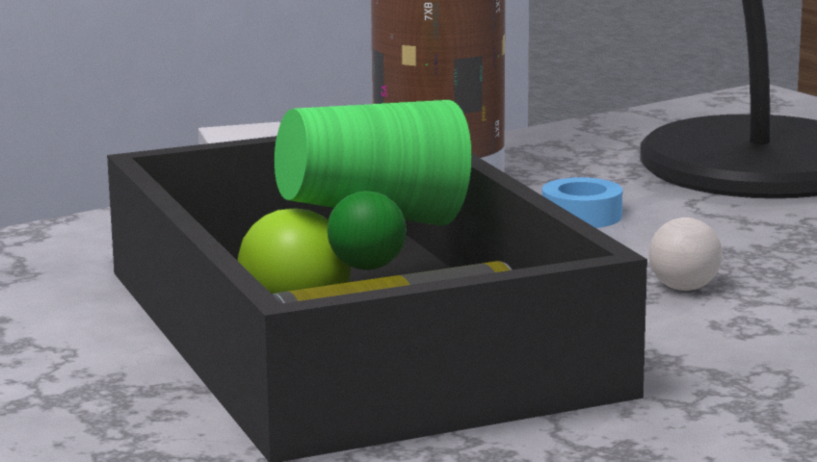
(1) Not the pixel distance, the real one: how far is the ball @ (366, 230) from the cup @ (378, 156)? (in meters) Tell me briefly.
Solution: Roughly 0.047m.
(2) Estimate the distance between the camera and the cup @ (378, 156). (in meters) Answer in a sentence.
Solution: The cup @ (378, 156) sits about 1.066m away.
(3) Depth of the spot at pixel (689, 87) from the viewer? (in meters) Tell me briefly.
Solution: Estimated at 4.956m.
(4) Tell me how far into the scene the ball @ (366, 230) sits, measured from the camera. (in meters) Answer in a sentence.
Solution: It's about 1.042m away.
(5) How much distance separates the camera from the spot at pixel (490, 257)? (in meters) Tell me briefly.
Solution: 1.130m or so.
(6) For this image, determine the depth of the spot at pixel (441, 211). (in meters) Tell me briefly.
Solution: 1.092m from the camera.
